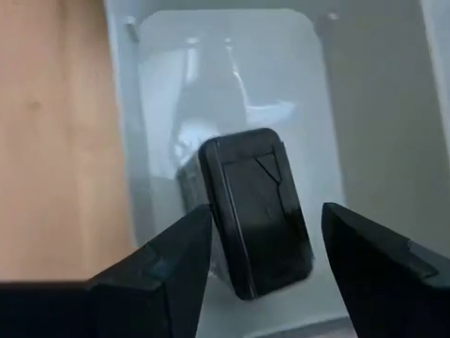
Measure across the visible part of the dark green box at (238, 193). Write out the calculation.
Physical size: about 5.7 cm
Opposite edges: (223, 135), (266, 294)
Size in the image = sqrt((266 - 223)^2 + (294 - 135)^2) = 165 px
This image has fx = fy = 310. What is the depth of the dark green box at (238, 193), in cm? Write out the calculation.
Depth = focal length * physical size / size in the image = 310 * 5.7 / 165 = 10.7 cm
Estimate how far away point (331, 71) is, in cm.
20.6
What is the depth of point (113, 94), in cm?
18.5
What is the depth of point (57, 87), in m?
0.179
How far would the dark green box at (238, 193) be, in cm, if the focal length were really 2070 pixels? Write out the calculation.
Depth = focal length * physical size / size in the image = 2070 * 5.7 / 165 = 71.5 cm
